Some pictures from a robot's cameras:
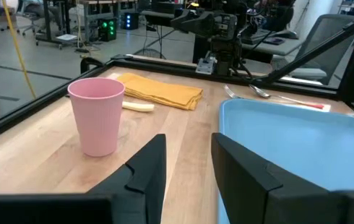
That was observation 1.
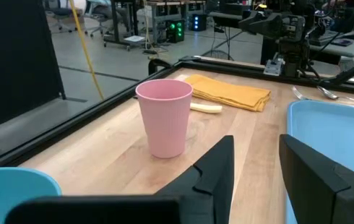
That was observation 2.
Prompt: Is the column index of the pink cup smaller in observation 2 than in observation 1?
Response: no

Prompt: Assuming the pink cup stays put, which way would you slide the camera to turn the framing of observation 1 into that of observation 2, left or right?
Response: left

